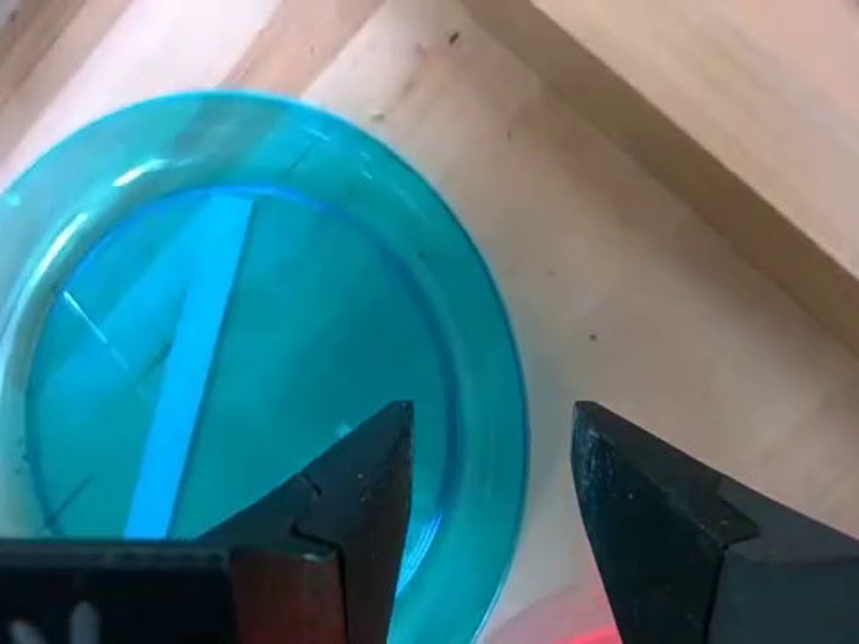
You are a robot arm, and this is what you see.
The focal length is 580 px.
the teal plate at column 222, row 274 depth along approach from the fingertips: 4.2 cm
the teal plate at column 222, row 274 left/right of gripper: left
